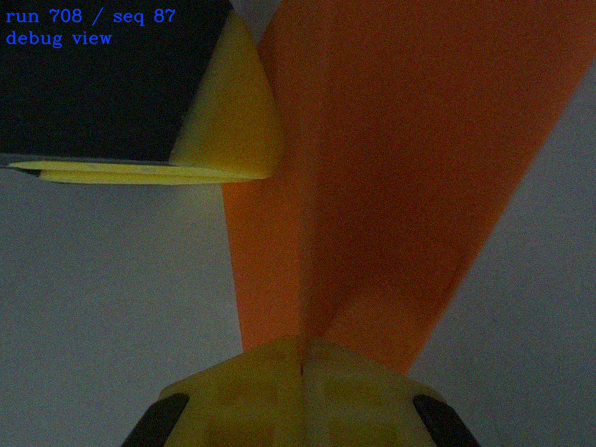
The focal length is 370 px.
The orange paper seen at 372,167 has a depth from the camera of 107 mm.
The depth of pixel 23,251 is 171 mm.
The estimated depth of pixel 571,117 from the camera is 87 mm.
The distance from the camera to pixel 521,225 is 88 mm.
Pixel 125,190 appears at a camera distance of 148 mm.
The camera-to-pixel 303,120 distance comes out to 118 mm.
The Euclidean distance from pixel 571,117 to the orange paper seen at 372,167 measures 49 mm.
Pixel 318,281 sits 110 mm from the camera.
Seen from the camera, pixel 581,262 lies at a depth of 82 mm.
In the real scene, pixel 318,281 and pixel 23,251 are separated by 148 mm, point to point.
